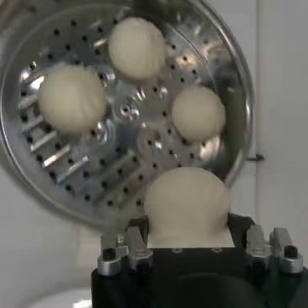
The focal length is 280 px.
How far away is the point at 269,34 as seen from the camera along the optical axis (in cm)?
60.7

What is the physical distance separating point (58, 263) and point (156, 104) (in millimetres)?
294

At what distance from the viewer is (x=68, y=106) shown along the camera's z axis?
0.30m

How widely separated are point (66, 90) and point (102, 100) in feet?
0.13

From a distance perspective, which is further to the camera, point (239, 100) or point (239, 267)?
point (239, 100)

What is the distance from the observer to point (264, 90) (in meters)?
0.60

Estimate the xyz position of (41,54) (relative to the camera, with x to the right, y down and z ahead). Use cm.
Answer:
(-13.3, -11.9, 34.2)

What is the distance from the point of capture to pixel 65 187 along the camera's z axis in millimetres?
328

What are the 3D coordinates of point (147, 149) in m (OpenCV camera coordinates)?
(-0.007, -0.006, 0.363)

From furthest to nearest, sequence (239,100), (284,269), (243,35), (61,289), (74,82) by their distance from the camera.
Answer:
(243,35)
(61,289)
(239,100)
(74,82)
(284,269)

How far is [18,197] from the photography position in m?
0.45

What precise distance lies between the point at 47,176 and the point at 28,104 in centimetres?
8.5

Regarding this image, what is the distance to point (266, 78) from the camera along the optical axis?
0.60 metres

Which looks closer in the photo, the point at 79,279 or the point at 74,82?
the point at 74,82

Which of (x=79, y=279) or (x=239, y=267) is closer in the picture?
(x=239, y=267)

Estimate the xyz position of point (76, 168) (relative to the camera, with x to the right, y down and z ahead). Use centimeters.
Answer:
(-9.1, 1.7, 33.5)

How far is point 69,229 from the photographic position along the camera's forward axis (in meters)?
0.46

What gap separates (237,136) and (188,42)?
16.1cm

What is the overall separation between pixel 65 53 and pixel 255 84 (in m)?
0.43

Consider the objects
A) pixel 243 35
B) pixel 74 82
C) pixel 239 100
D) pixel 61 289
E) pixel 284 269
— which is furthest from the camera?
pixel 243 35

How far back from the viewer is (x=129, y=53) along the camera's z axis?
340 millimetres

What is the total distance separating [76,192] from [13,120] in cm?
10.6

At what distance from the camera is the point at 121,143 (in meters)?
0.35
